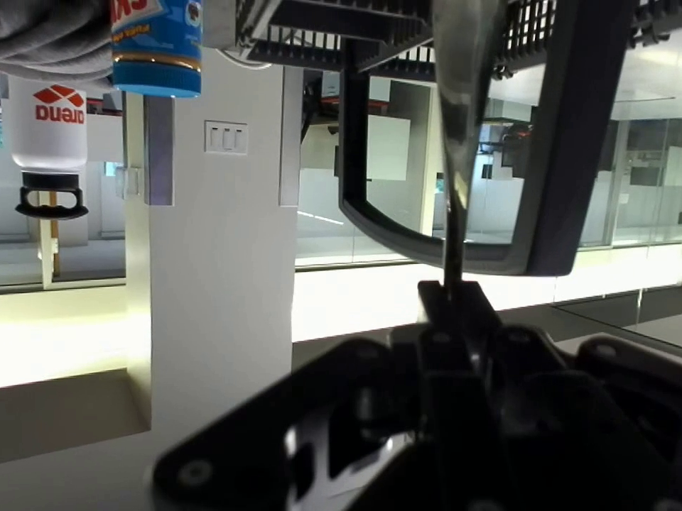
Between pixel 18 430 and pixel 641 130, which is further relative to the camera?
pixel 641 130

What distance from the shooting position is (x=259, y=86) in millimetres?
1802

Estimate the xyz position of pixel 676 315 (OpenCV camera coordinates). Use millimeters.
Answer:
(2292, 410, 3513)

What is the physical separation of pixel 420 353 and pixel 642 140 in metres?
5.374

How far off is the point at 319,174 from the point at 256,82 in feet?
8.276

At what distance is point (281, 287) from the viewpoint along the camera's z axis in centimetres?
201.3

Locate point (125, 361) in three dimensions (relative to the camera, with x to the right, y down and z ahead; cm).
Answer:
(-93.0, 45.9, 227.6)

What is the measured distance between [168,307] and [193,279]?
5.02 inches

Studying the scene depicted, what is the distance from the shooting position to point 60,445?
1.641 m

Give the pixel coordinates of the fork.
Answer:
[461,135]

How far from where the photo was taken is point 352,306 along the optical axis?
132.40 inches

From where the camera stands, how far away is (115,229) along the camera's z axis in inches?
159.39

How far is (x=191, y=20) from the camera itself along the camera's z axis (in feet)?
1.400

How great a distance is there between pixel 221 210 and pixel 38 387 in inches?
38.62

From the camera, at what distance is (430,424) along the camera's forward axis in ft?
0.293

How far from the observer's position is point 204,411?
1.911m

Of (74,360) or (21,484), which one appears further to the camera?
(74,360)
